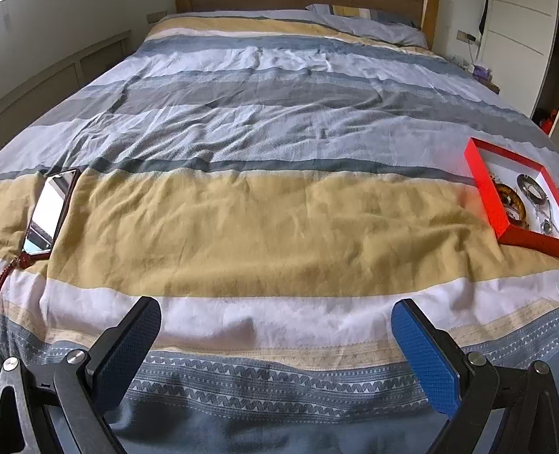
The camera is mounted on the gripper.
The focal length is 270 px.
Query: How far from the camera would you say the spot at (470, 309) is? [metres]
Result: Looks like 0.206 metres.
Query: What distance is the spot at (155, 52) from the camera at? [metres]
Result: The camera is 0.910 metres from the spot at (155, 52).
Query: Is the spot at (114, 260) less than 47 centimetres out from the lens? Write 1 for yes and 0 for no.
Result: 1
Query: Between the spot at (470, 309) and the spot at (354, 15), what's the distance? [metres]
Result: The distance is about 1.833 metres.
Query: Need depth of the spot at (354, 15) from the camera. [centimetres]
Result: 130.4 centimetres from the camera.
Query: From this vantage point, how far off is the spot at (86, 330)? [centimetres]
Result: Depth: 19.0 centimetres.
